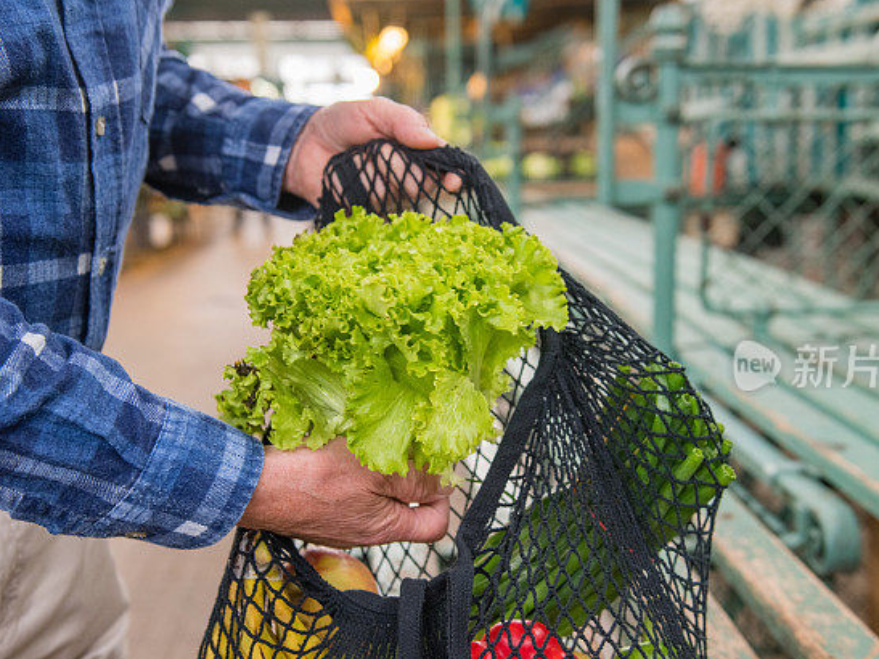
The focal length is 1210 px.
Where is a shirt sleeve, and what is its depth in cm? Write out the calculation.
Pixel: (220, 142)
Endpoints: (156, 97), (312, 208)
Span in the image = √((312 - 156)² + (208 - 97)²) = 191 px
Physical span ≈ 17.5 cm
Depth = focal length · physical span / span in the image = 1210 · 17.5 / 191 = 110.9 cm
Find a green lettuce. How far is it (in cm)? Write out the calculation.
Pixel: (391, 336)
Endpoints: (217, 401), (558, 272)
Span in the image = √((558 - 217)² + (401 - 272)²) = 365 px
Physical span ≈ 25.0 cm
Depth = focal length · physical span / span in the image = 1210 · 25.0 / 365 = 82.9 cm
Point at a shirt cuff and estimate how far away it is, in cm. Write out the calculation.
Pixel: (188, 482)
Endpoints: (129, 537), (243, 433)
Span in the image = √((243 - 129)² + (537 - 433)²) = 154 px
Physical span ≈ 9.8 cm
Depth = focal length · physical span / span in the image = 1210 · 9.8 / 154 = 77.0 cm
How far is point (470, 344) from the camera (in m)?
0.833
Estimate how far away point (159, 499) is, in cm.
76.2
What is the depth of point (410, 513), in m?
0.830
